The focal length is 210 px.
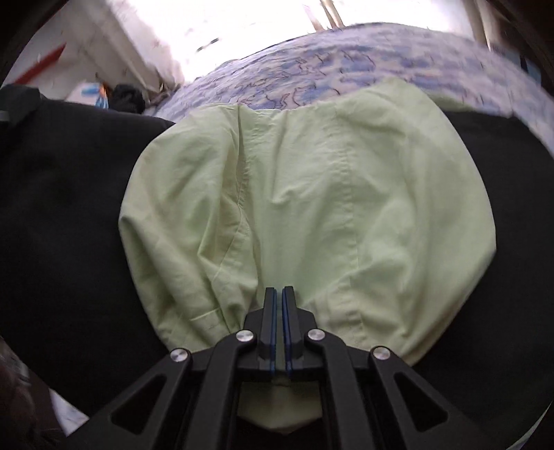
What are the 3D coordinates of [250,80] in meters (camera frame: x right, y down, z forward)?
(-0.067, -0.379, 0.405)

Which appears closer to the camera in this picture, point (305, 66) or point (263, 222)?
point (263, 222)

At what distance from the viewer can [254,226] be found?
0.467ft

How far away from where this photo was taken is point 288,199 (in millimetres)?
140

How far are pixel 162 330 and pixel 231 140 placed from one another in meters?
0.148

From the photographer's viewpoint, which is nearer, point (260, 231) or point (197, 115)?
point (260, 231)

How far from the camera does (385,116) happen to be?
13.4cm

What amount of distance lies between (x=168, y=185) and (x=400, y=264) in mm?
153

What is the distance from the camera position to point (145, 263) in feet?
0.370

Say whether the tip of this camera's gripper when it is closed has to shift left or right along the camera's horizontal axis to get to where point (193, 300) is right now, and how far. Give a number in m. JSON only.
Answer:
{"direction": "left", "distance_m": 0.046}

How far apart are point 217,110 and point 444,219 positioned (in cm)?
21.5

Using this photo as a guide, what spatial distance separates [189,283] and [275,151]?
136 mm

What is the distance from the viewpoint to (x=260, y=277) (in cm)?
12.6

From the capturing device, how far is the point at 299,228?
0.421 ft

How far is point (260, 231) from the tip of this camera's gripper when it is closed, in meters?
0.044

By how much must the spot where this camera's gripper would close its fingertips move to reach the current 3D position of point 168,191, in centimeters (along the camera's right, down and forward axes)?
(-7.7, -6.9, 0.1)

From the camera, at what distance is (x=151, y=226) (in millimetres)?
112

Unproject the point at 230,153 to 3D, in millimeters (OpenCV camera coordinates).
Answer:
(-36, -64, 148)

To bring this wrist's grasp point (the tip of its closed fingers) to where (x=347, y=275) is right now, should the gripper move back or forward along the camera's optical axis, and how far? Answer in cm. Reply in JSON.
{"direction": "back", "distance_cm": 2.4}

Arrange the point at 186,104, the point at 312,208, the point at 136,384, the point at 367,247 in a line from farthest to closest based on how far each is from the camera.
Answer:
the point at 186,104
the point at 312,208
the point at 367,247
the point at 136,384

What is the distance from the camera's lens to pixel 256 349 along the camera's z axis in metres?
0.070

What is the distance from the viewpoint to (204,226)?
12.2 cm

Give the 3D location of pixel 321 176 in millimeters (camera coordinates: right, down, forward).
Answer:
(30, -42, 139)

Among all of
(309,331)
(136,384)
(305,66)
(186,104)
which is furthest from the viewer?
(186,104)

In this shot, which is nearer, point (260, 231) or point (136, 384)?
point (136, 384)

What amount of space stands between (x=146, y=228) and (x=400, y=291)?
14.4 cm

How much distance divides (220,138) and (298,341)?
0.496 ft
